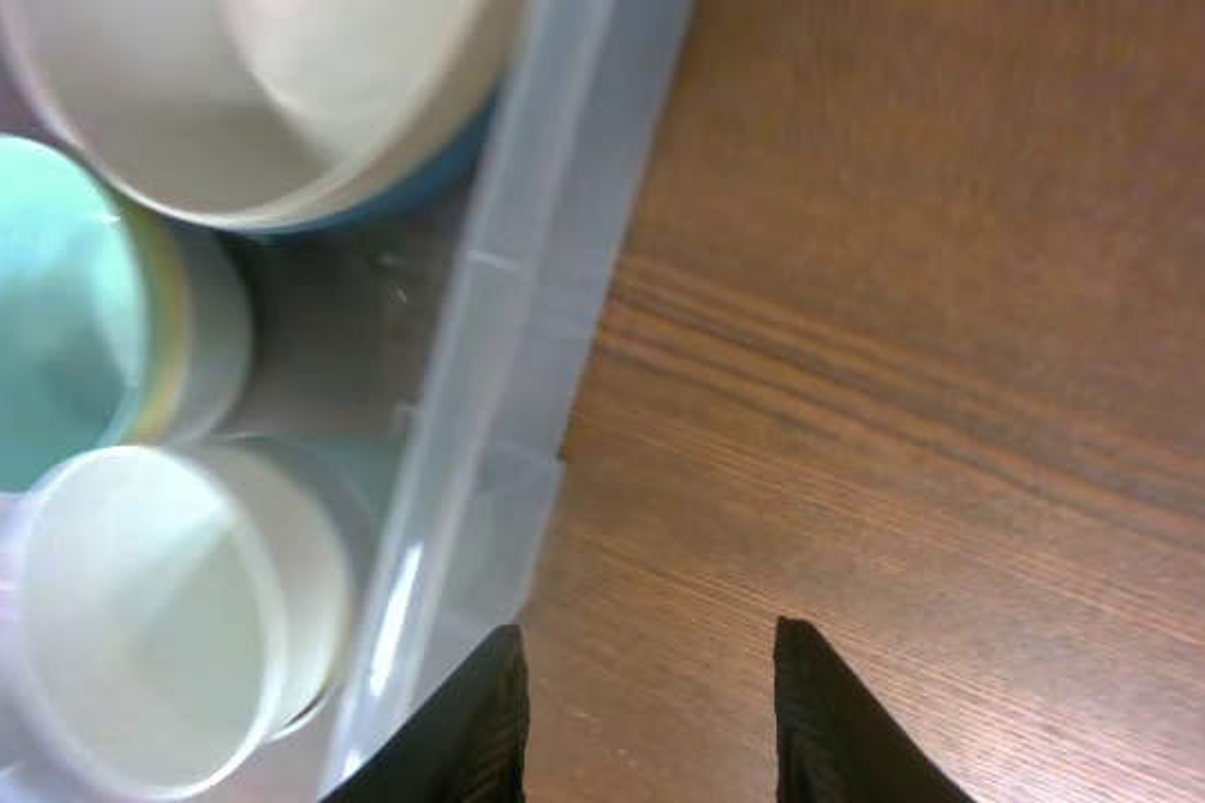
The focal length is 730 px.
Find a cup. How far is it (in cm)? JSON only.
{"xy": [179, 576], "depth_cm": 17.3}
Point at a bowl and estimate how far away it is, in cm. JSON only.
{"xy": [253, 110], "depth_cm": 26.8}
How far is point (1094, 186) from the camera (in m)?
0.227
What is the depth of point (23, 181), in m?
0.255
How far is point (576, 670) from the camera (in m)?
0.274
